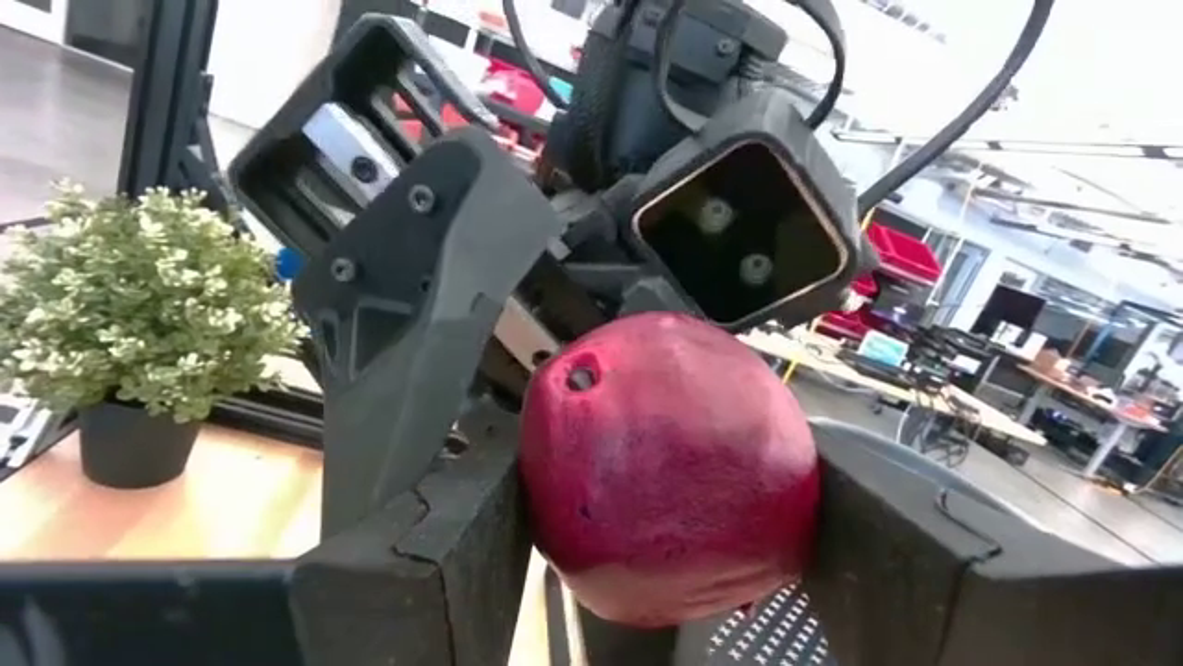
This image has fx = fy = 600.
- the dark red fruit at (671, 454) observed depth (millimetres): 79
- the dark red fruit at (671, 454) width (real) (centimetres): 4
